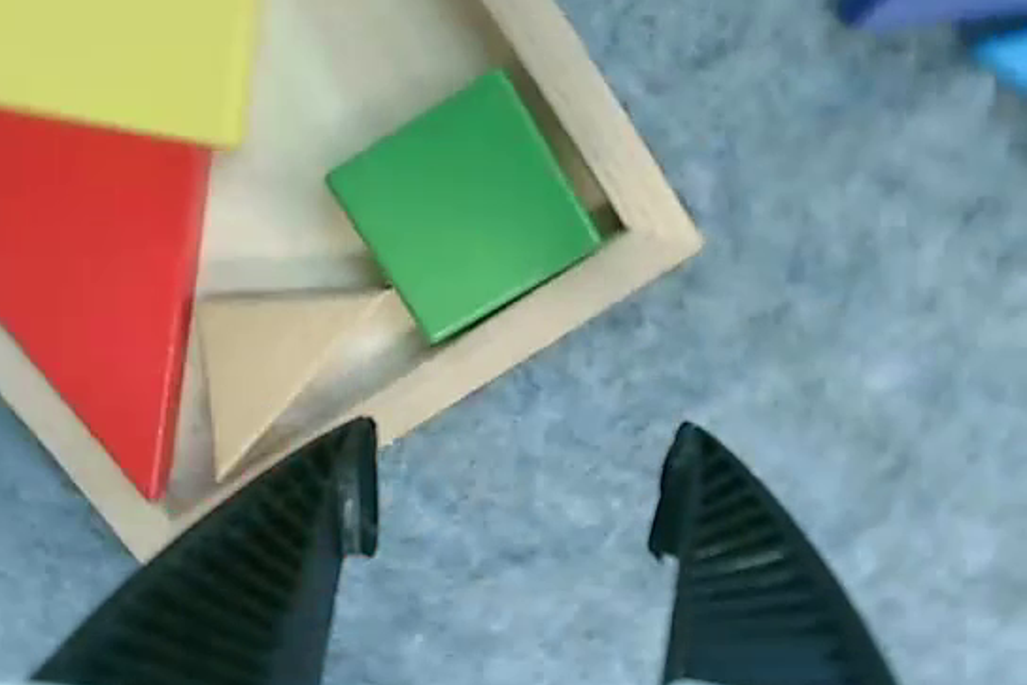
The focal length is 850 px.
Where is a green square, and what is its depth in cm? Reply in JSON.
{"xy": [467, 212], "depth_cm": 14.6}
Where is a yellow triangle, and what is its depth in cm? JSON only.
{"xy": [102, 4], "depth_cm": 13.9}
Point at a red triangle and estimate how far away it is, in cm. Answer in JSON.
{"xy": [68, 221], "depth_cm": 14.8}
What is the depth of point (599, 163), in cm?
14.5
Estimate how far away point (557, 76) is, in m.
0.142
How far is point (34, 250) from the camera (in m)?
0.149
